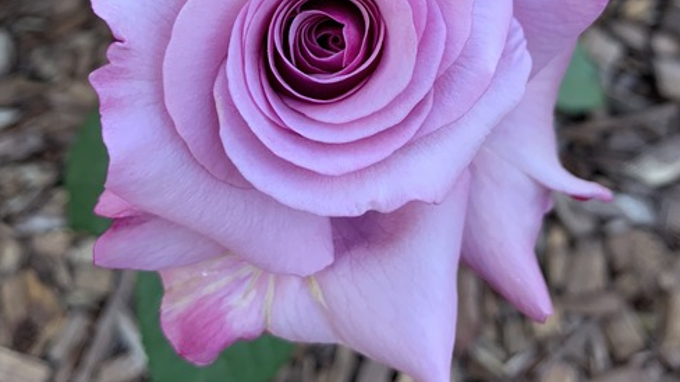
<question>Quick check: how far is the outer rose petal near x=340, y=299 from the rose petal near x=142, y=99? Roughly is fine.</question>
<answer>5 cm</answer>
